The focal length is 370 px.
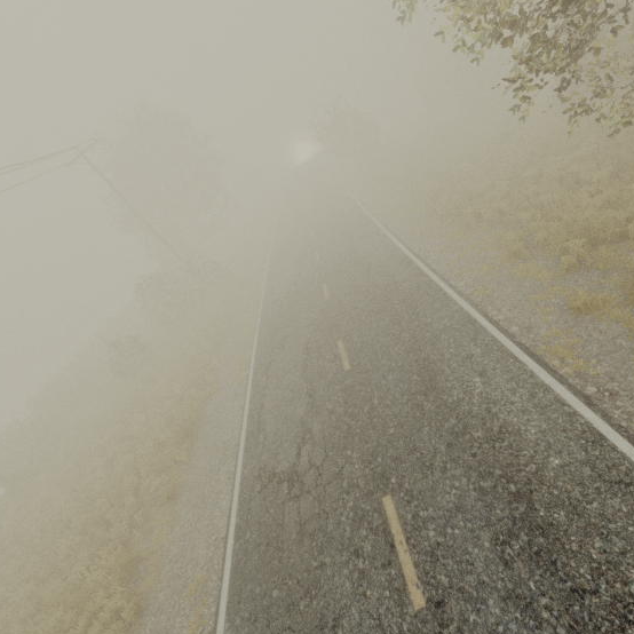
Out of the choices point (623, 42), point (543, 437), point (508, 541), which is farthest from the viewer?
point (623, 42)

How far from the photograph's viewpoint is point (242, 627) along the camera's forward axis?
6.27m

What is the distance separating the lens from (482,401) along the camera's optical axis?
22.9 ft

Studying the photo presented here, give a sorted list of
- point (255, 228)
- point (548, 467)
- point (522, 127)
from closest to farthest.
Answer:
point (548, 467), point (522, 127), point (255, 228)

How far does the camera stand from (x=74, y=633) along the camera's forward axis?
8.49m

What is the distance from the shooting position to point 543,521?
4904 millimetres

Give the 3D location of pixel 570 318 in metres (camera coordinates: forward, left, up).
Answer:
(7.58, -5.45, -0.03)

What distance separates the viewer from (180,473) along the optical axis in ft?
37.3

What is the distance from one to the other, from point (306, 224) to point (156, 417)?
56.4 ft

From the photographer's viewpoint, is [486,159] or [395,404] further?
[486,159]

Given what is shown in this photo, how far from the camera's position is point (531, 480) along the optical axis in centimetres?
539

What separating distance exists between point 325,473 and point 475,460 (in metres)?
3.12

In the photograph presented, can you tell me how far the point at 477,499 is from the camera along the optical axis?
559cm

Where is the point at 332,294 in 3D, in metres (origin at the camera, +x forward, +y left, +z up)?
(14.72, -0.66, 0.90)

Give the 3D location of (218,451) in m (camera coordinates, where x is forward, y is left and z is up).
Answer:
(11.13, 2.94, -4.03)

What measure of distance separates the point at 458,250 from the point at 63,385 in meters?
25.9

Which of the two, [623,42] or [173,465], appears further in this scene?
[623,42]

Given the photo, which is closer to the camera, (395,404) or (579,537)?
(579,537)

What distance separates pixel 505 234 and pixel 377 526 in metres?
9.54

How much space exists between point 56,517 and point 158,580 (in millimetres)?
7393
